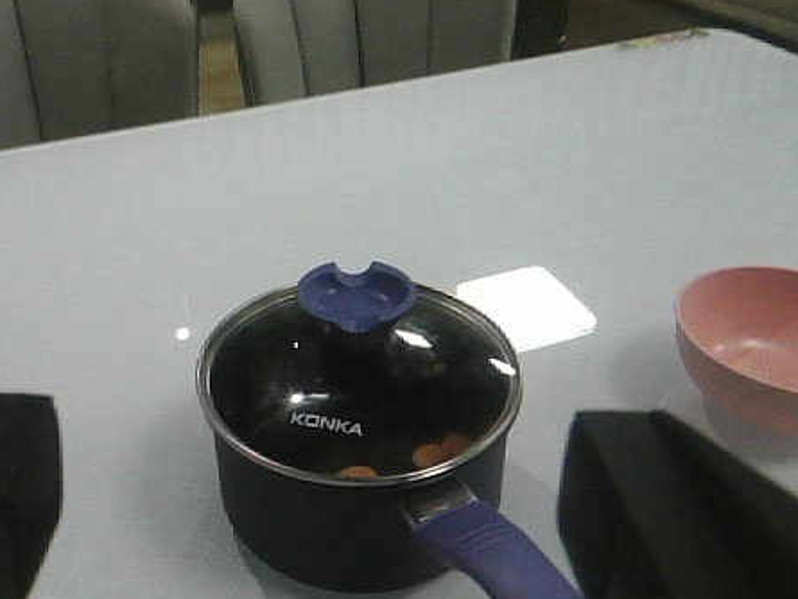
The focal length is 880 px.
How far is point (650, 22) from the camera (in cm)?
166.7
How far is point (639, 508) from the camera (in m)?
0.089
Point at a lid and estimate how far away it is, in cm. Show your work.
Pixel: (366, 375)
Endpoints: (197, 379), (516, 367)
Apparent size = √((516 - 197)² + (379 - 367)²) = 319 px
True size ≈ 16.4 cm
Distance = focal length × true size / apparent size = 880 × 16.4 / 319 = 45.2 cm
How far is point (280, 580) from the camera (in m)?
0.457
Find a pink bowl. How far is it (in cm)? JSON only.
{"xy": [784, 347], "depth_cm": 58.6}
